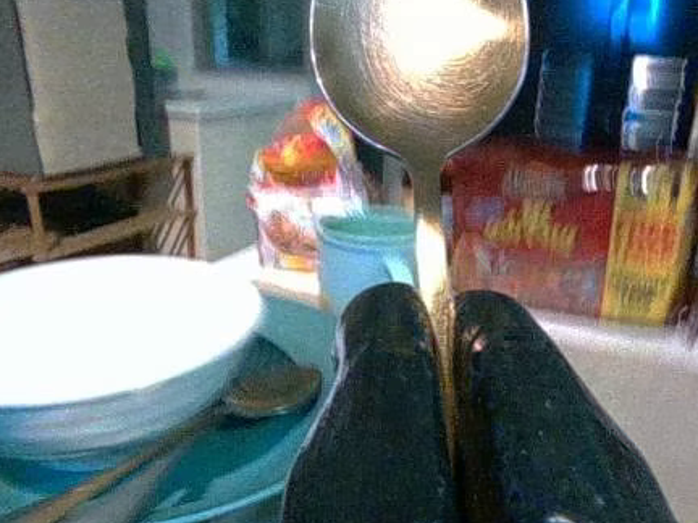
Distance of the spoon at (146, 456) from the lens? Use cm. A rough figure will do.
26 cm
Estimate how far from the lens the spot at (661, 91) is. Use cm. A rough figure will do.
60 cm
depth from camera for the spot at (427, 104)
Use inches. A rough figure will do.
5 in
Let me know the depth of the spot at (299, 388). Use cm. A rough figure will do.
33 cm
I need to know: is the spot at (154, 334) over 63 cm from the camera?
no
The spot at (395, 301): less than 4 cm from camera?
no
